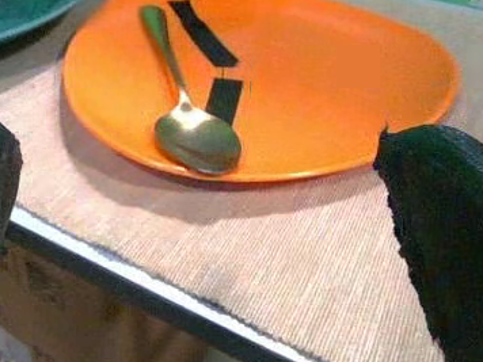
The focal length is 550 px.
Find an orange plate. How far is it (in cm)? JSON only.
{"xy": [327, 75], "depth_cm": 31.6}
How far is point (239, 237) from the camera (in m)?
0.225
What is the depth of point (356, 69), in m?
0.320
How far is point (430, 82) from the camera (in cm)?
29.8
